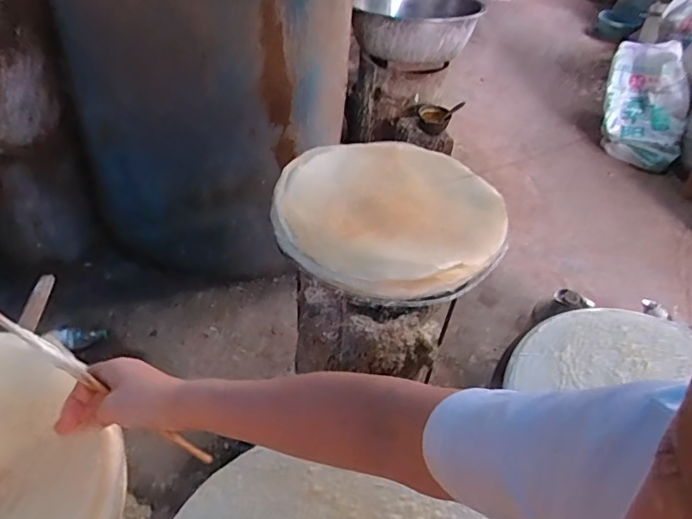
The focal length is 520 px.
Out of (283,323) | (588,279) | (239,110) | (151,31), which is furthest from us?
(588,279)

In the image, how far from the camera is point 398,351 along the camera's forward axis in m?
0.934

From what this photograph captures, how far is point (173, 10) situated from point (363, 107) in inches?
40.04

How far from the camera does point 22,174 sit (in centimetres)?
151.6

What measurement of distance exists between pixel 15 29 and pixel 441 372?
1.552m

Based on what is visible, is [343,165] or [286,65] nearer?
[343,165]

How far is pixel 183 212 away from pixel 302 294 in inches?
31.29

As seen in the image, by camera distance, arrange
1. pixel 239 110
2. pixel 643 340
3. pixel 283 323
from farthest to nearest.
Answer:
pixel 283 323
pixel 239 110
pixel 643 340

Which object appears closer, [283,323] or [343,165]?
[343,165]

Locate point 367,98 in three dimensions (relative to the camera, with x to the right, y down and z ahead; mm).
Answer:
(88, -662, 2121)

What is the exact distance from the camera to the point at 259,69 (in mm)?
1414

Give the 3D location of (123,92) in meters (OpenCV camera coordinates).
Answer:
(-0.615, -0.462, 1.430)

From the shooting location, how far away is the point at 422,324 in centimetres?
101.8

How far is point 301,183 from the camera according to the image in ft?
2.866

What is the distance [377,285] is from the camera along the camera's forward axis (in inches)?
28.83

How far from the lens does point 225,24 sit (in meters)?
1.322

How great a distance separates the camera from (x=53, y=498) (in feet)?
1.613

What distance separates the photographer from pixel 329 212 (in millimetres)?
830

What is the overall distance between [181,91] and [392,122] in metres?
0.951

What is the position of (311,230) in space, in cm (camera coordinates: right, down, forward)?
(-5.2, -4.5, 79.4)

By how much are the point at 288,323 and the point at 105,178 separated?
2.456 ft

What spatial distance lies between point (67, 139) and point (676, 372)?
5.518 ft
